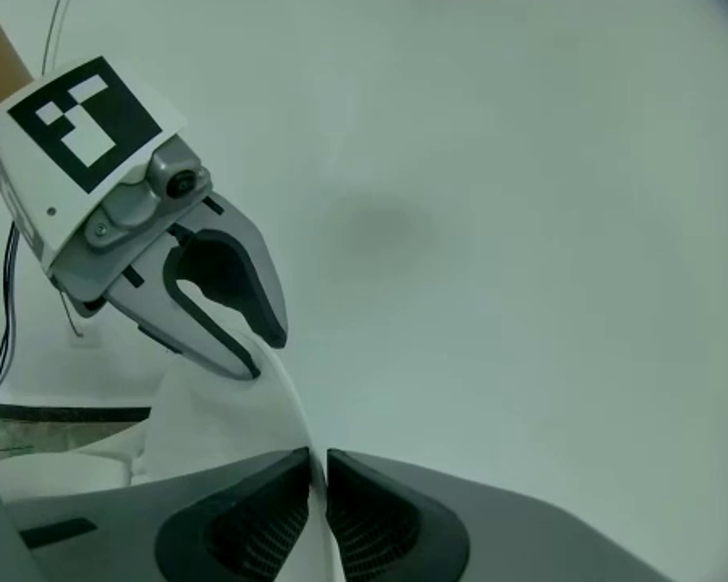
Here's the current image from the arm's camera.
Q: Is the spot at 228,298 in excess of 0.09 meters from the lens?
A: yes
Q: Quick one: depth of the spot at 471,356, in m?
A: 0.336 meters
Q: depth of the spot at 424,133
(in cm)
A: 46.1 centimeters
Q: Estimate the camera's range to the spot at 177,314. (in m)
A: 0.104 meters
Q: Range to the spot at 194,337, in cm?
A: 10.8 centimeters
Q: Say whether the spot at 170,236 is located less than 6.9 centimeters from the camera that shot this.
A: no
